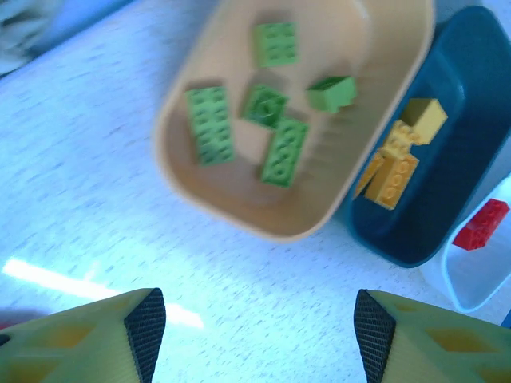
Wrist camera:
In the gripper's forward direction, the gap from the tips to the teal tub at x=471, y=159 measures 271 millimetres.
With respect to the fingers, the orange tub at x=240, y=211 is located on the left.
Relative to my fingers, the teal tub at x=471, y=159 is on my right.
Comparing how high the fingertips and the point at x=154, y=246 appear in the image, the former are lower.
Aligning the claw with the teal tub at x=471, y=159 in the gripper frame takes 244 millimetres right and 57 millimetres down.
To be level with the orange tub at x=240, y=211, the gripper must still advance 158 millimetres.
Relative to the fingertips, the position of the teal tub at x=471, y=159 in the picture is higher.
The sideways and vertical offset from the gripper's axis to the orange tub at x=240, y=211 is 17 millimetres left and 61 millimetres down.
